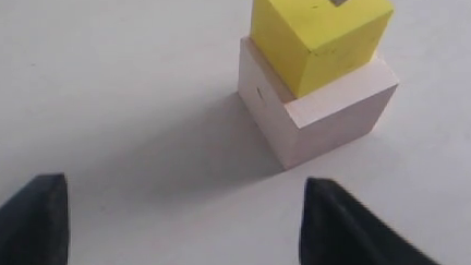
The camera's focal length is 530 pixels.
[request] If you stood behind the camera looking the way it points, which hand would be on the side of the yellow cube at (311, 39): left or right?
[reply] Right
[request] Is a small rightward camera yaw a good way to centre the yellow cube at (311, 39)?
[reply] Yes
